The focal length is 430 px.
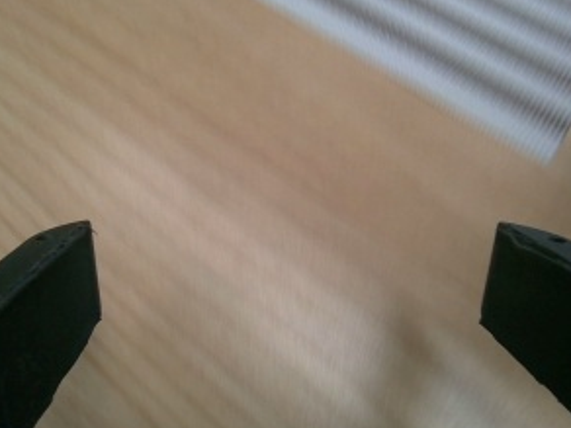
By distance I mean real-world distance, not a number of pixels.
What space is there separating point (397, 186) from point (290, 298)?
52 mm

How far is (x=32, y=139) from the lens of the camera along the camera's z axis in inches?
5.16

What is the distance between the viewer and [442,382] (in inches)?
4.53

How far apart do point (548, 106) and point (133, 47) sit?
6.09 inches

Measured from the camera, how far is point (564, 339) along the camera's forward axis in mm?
77

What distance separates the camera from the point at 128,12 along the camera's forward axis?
0.161 meters

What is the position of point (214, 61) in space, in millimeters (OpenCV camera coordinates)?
(-27, -56, 155)

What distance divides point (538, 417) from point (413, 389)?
0.033 m

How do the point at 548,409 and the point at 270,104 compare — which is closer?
the point at 548,409

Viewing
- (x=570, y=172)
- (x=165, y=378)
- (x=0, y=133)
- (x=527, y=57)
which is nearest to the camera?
(x=165, y=378)

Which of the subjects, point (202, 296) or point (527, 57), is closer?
point (202, 296)

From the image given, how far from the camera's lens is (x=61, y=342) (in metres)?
0.073

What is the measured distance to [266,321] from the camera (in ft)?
0.380

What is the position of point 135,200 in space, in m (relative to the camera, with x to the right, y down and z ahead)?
(-0.046, -0.004, 0.126)

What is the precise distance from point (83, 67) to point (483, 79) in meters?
0.149

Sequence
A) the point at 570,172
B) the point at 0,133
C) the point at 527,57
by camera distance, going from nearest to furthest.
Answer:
1. the point at 0,133
2. the point at 570,172
3. the point at 527,57

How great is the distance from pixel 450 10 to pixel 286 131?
0.096 metres

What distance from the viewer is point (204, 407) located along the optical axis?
104 mm

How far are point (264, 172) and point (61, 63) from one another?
0.085 meters

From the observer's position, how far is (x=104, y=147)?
0.437 ft

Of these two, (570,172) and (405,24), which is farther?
(405,24)

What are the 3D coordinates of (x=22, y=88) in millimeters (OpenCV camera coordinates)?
(-91, -43, 139)

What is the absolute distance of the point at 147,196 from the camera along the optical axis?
5.02 inches
